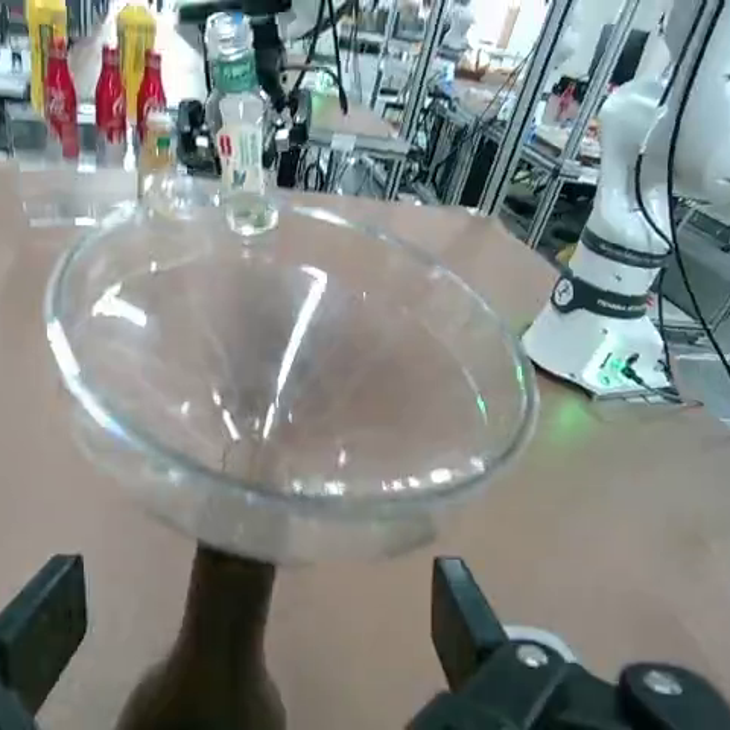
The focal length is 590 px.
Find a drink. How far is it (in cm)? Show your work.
Position in the image: (58, 84)
Endpoints: (57, 38), (64, 158)
Size in the image = √((64 − 57)² + (158 − 38)²) = 120 px
Physical size ≈ 20.6 cm
Depth = focal length × physical size / size in the image = 590 × 20.6 / 120 = 101.3 cm
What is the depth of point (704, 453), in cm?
78.3
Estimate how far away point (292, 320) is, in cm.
24.8
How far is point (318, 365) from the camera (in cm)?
23.8
